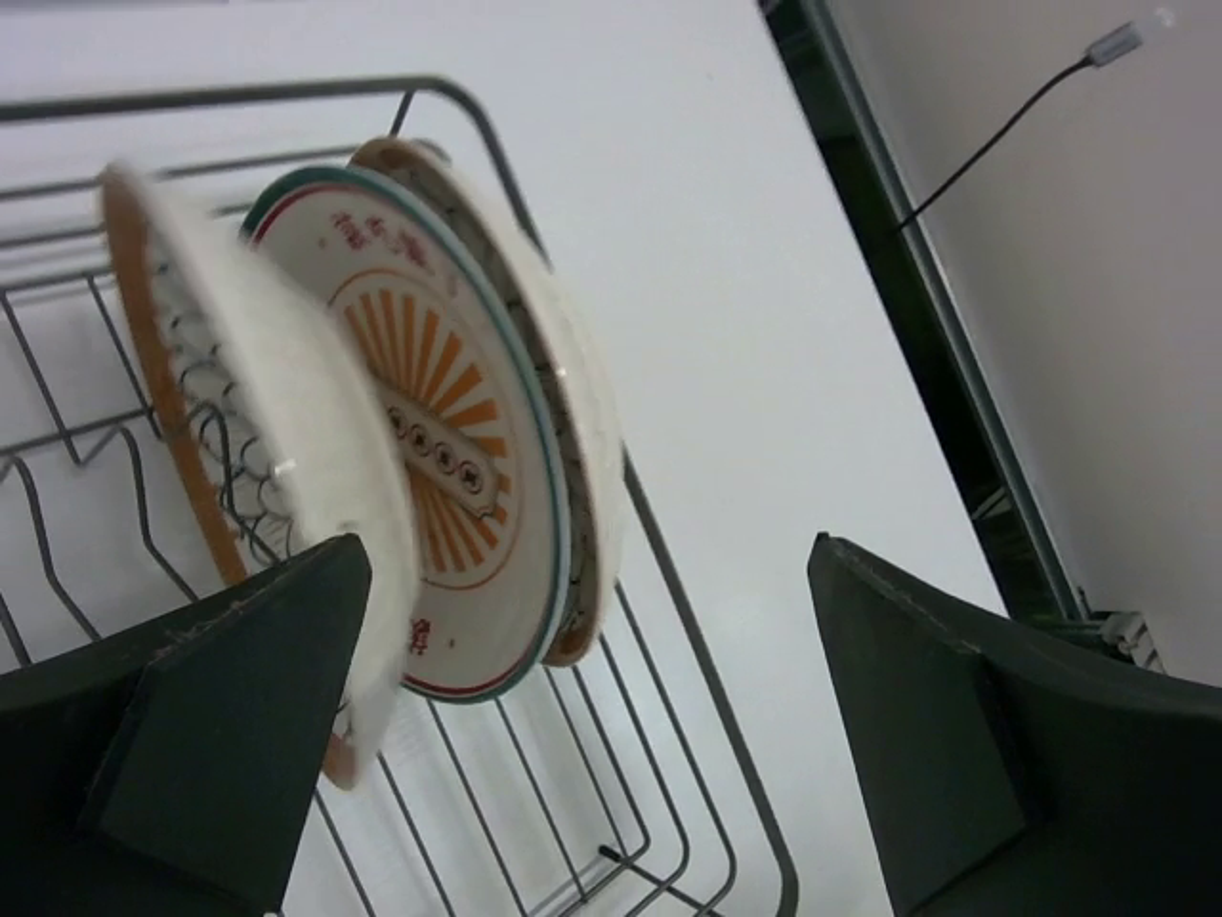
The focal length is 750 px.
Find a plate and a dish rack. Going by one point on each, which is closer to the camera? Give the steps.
Plate: pixel (358, 239), depth ≈ 25.8 cm
Dish rack: pixel (600, 791), depth ≈ 41.2 cm
Comparison: 25.8 < 41.2
Answer: plate
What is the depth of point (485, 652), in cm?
26.9
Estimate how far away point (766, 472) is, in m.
0.52
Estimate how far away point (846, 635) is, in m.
0.12
